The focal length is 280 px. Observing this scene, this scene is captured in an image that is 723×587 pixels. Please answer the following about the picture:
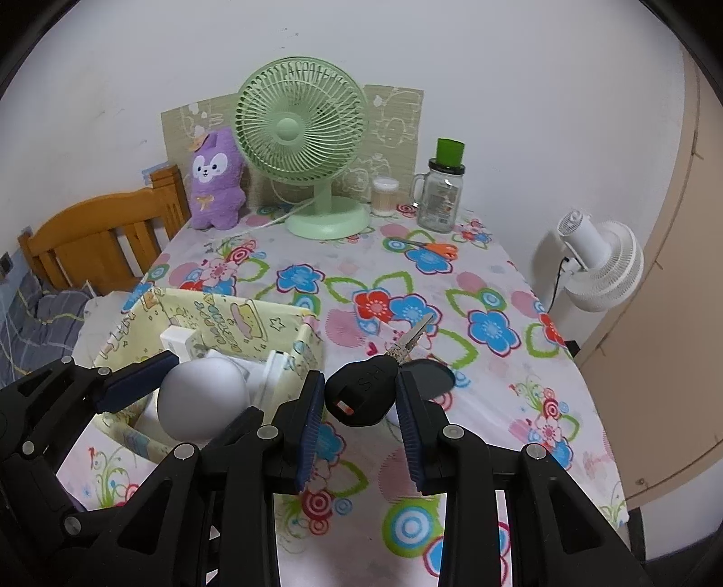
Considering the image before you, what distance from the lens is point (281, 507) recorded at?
0.621 ft

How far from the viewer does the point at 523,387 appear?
282mm

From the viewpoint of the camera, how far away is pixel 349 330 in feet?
1.10

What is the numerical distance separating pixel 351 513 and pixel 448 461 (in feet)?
0.59

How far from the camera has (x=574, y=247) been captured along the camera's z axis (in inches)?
21.48

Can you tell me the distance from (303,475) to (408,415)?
0.132 ft

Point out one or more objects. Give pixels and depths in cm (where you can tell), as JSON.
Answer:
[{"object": "purple plush", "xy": [214, 181], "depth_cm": 45.9}, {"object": "green desk fan", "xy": [300, 131], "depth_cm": 31.8}, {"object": "wooden chair", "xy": [90, 235]}, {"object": "cotton-swab tub", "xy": [384, 195], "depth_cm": 53.8}, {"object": "basket", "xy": [234, 316], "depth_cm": 24.0}, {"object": "black key fob", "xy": [361, 401], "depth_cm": 11.2}]

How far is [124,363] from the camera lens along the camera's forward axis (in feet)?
0.66

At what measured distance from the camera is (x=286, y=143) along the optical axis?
0.33 metres

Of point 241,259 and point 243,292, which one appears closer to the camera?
point 243,292

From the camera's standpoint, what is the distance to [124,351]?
202 mm

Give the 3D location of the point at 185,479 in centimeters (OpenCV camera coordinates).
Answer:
(-4.6, 4.5, 5.3)

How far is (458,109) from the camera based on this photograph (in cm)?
46.5

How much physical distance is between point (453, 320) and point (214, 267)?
38.6 cm

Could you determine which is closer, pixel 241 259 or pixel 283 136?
pixel 283 136

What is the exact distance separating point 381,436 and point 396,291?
211 mm

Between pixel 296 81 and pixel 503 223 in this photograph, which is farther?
pixel 503 223

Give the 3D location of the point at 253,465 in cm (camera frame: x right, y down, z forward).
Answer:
(-2.9, 4.3, 6.3)
